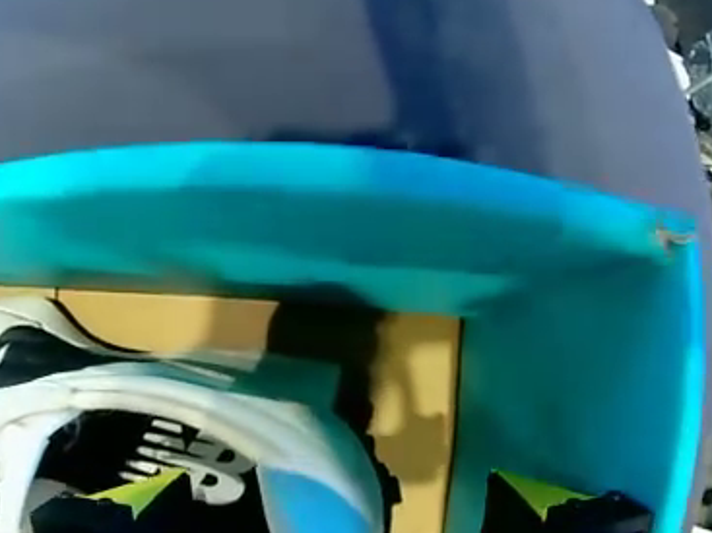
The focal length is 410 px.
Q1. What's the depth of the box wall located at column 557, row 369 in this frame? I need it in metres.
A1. 0.109 metres.

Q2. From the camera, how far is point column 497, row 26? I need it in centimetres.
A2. 24.1 centimetres.

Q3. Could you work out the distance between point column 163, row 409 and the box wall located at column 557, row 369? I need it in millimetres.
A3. 113 millimetres.

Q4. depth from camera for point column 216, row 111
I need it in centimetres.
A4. 20.8 centimetres.

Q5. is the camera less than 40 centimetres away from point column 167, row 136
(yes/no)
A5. Yes.

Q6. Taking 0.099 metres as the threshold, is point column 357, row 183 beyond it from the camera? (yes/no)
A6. No.

